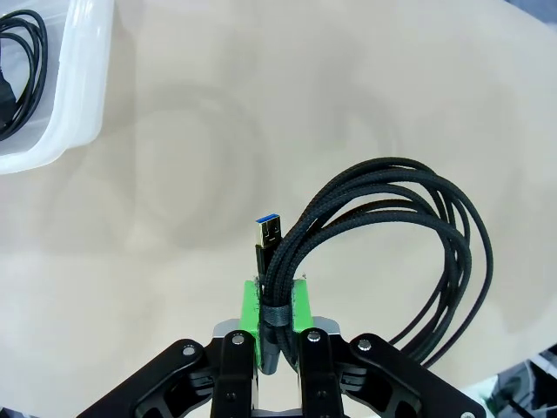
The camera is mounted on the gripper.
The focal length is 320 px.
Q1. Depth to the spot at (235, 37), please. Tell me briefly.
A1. The depth is 10.5 inches.

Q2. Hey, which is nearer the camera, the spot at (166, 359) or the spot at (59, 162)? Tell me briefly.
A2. The spot at (166, 359) is nearer the lens.

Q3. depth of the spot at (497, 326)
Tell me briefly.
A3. Somewhere near 14.9 inches.

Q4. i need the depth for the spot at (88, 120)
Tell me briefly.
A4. About 9.5 inches from the camera.

